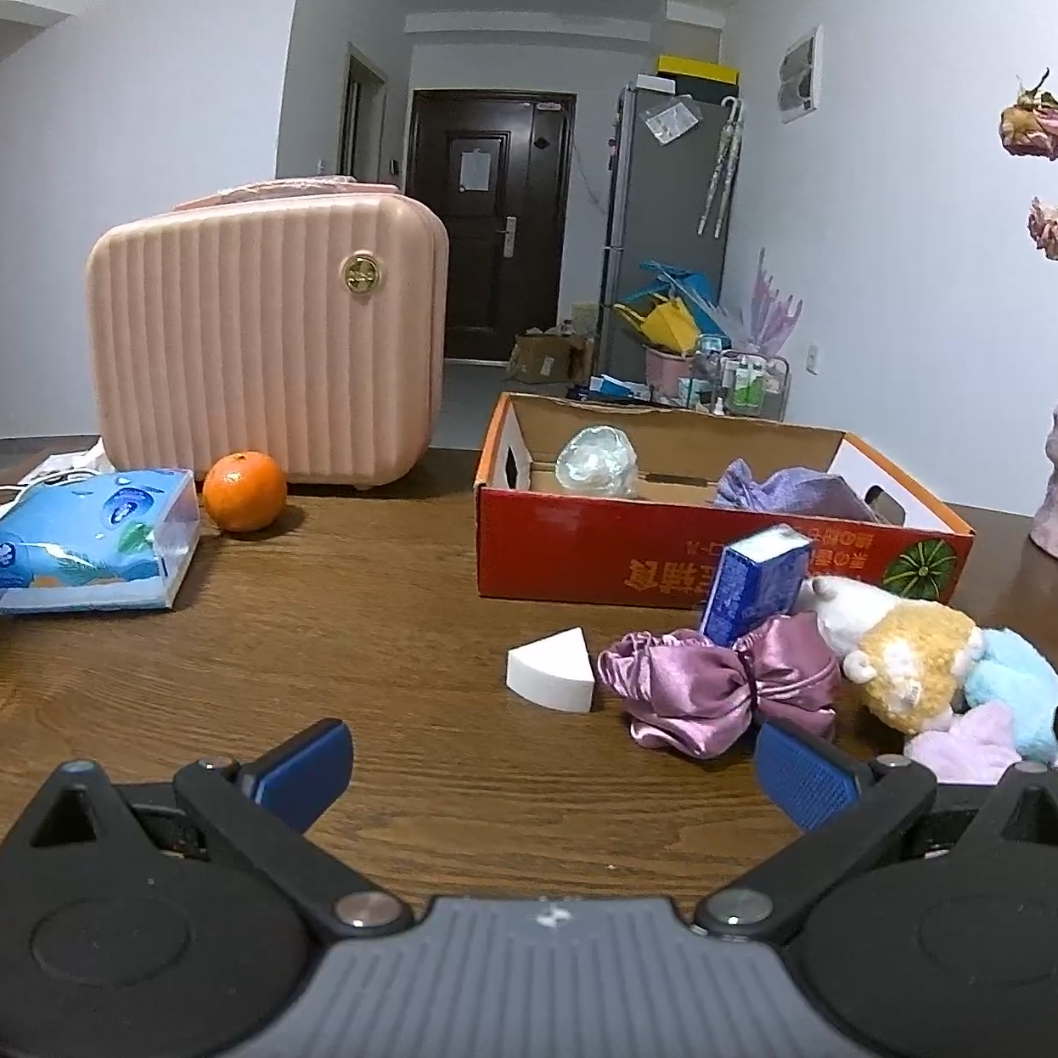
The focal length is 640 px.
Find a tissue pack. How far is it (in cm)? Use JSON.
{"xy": [88, 543], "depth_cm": 29.8}
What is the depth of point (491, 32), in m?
3.321
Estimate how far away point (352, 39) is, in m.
2.383
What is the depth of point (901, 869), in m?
0.061
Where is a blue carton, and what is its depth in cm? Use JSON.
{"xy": [755, 581], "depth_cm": 29.4}
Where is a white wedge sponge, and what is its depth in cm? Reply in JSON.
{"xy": [552, 669], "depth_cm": 29.3}
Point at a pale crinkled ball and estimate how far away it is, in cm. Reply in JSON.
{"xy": [599, 459], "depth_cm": 47.4}
